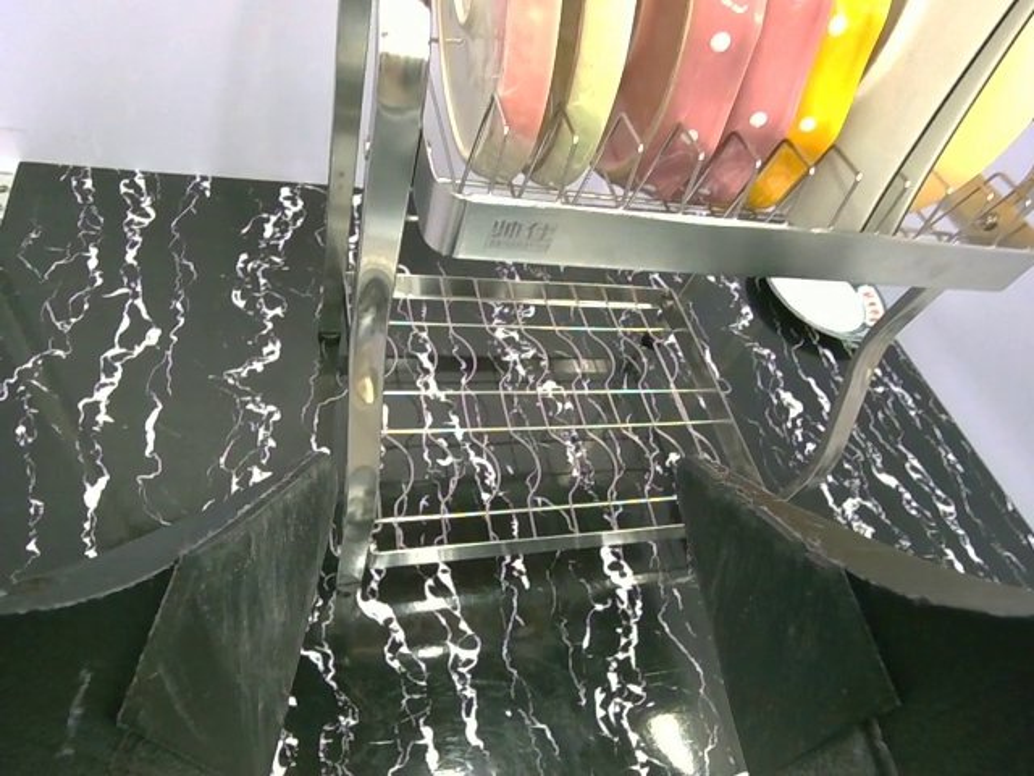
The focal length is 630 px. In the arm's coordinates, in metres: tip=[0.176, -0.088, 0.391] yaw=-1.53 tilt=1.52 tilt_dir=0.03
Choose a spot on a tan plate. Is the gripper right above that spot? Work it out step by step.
Tan plate: at (496, 47)
Going straight down, the gripper lands at: (371, 739)
Error right in the picture: about -0.013 m (measured parallel to the ground, though from here the point appears right of the landing spot)
Error up in the picture: about 0.165 m
Picture right, in the arm's axes = (cos(yaw), sin(yaw)) = (cos(-1.53), sin(-1.53)) = (0.041, -0.999)
Picture up, in the arm's axes = (-sin(yaw), cos(yaw)) = (0.999, 0.041)
Move = error right * picture right + error up * picture up = -0.013 * (0.041, -0.999) + 0.165 * (0.999, 0.041) = (0.164, 0.020) m
New position = tip + move = (0.176, -0.088) + (0.164, 0.020) = (0.340, -0.068) m
Distance to move = sqrt(0.164^2 + 0.020^2) = 0.165 m
Lined up (within 0.02 m)? 0.165 >= 0.02, so no
